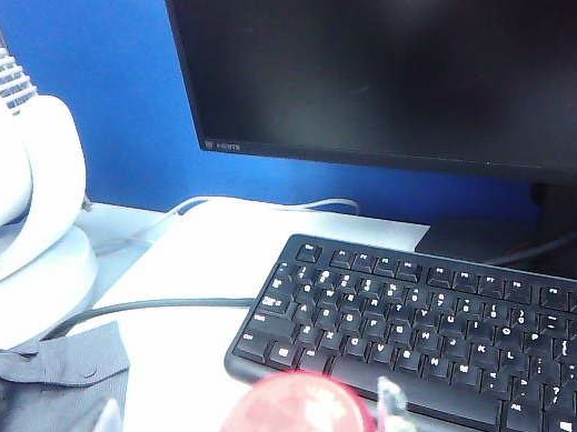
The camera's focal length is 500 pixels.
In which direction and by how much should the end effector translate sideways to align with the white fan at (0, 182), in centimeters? Left by 24.8 cm.
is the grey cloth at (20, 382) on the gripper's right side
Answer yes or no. No.
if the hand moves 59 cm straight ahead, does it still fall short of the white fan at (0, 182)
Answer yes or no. No.
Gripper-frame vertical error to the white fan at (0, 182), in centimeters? Down by 13.0 cm.
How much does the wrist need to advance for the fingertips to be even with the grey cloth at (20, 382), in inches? 7.0 in.
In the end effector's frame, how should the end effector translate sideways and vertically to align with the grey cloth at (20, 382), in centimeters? Left by 19.2 cm, down by 22.0 cm.
